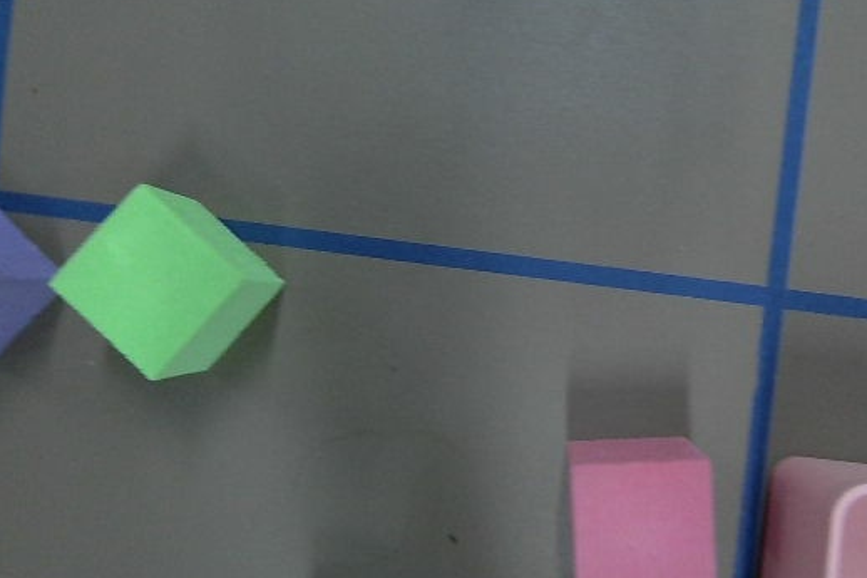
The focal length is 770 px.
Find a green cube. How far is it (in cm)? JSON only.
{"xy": [163, 278], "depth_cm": 33.0}
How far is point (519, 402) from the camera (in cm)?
39.0
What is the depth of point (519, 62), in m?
0.39
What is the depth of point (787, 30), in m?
0.38
